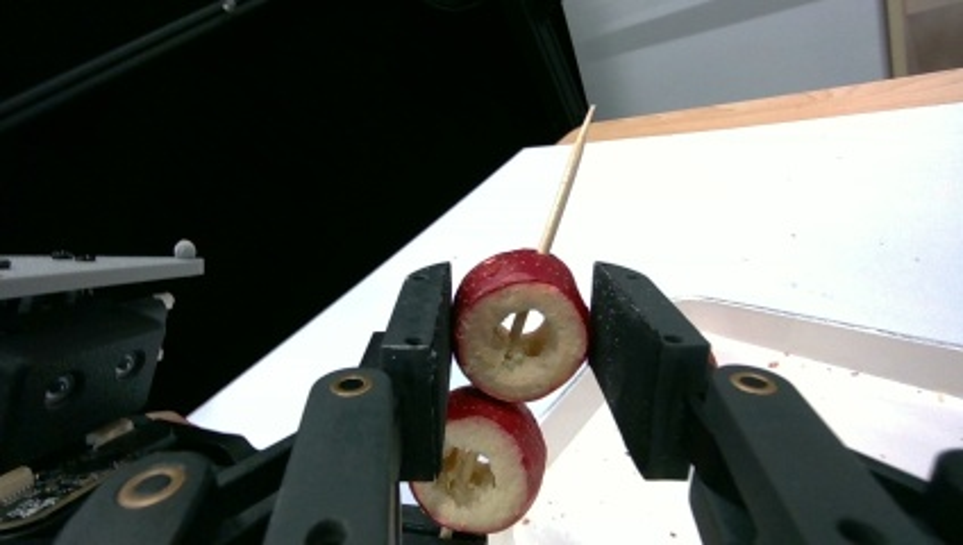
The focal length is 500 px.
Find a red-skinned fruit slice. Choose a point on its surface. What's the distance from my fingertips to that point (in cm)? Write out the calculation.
Where the fingertips would meet: at (519, 300), depth ~ 11.2 cm
Red-skinned fruit slice: at (518, 369), depth ~ 8.4 cm
Ahead = object depth - fingertip depth = 8.4 - 11.2 = -2.8 cm
Right of the fingertips ~ -0.2 cm
Down from the fingertips ~ 1.0 cm
Straight-line distance = sqrt(ahead**2 + right**2 + down**2) = sqrt((-2.8)**2 + (-0.2)**2 + 1.0**2) = 3.0 cm
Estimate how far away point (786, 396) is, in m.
0.065
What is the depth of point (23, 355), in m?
0.106
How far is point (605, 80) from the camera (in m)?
1.649
